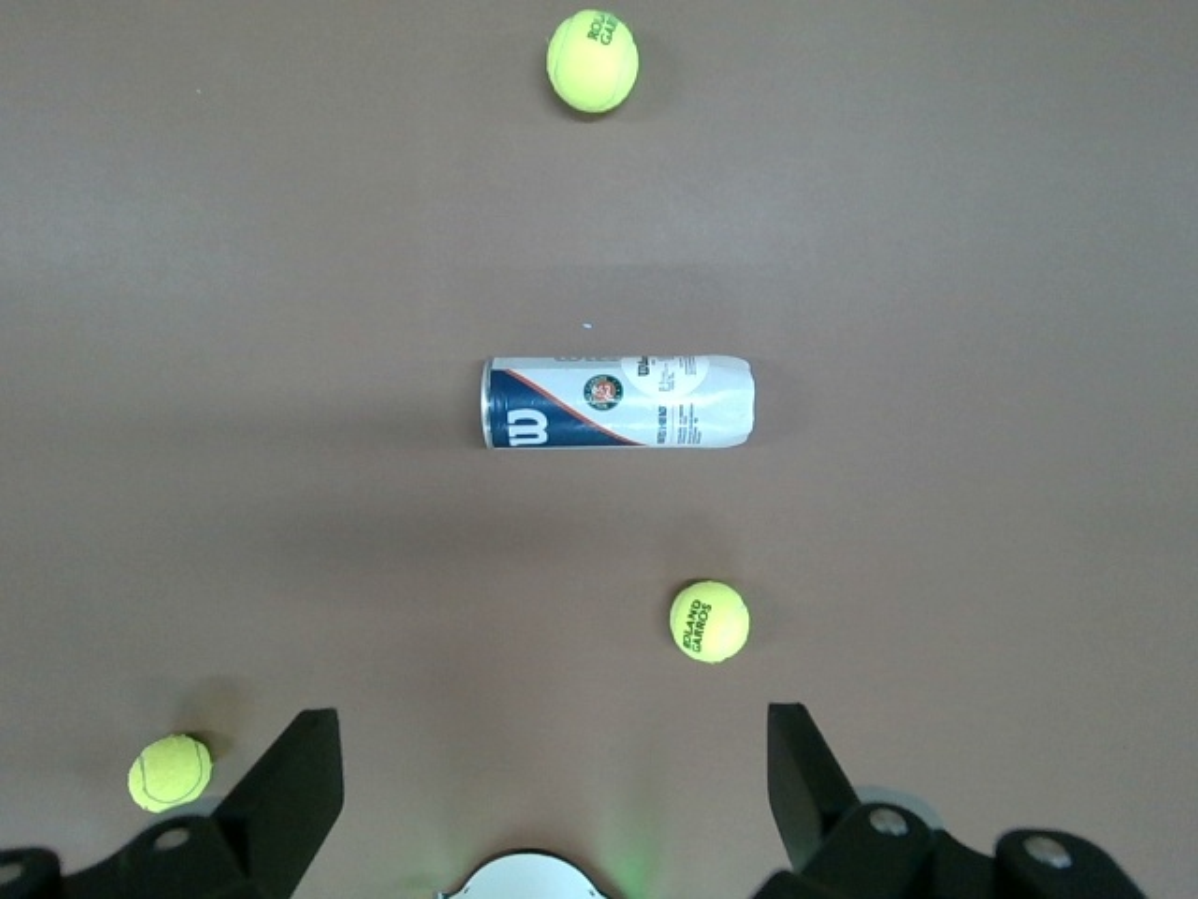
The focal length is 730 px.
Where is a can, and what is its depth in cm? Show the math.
Position in the image: (564, 401)
Endpoints: (482, 401), (753, 401)
Span in the image = 753 - 482 = 271 px
Actual span ≈ 20.8 cm
Distance from the camera = focal length × actual span / span in the image = 730 × 20.8 / 271 = 56.0 cm
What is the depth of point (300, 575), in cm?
66.3
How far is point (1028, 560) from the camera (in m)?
0.65
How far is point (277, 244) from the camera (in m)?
0.60
